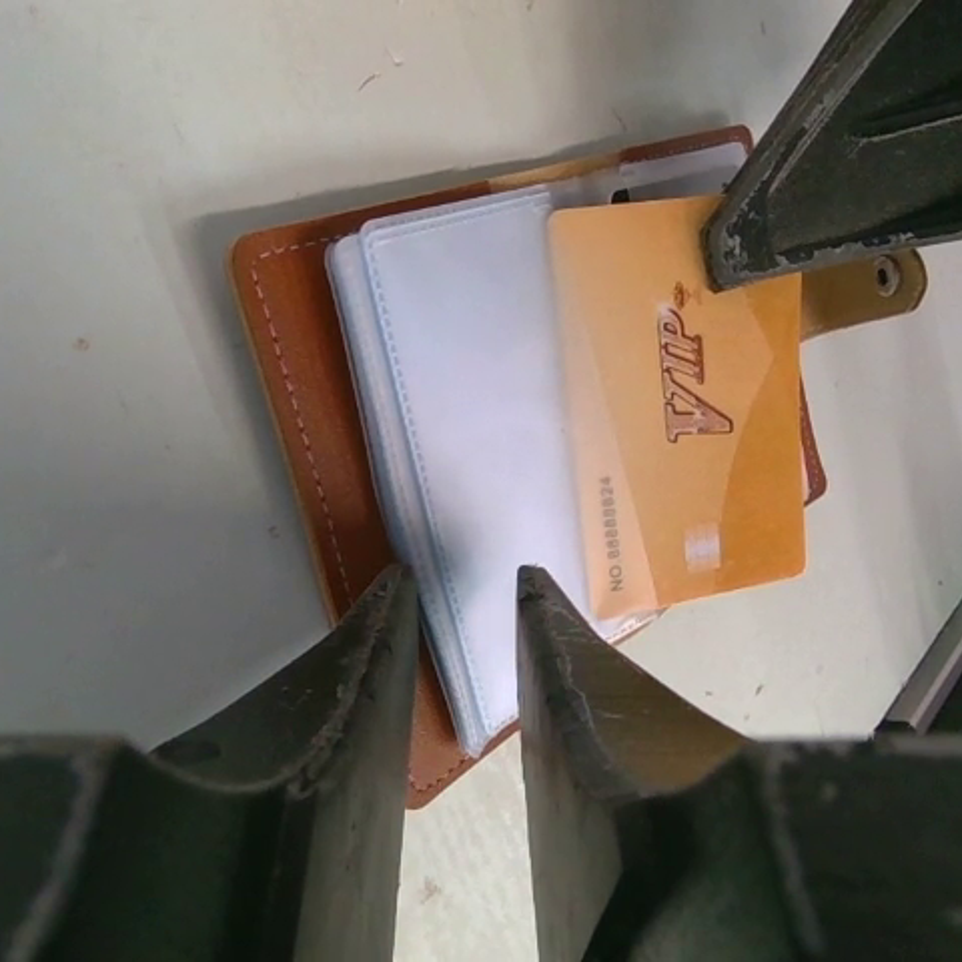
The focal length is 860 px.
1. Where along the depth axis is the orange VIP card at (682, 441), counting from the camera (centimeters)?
18.3 cm
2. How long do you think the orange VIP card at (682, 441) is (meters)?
0.086 m
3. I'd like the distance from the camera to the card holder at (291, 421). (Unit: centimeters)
13.6 cm
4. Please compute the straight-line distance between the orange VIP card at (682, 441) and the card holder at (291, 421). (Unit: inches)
3.4 in
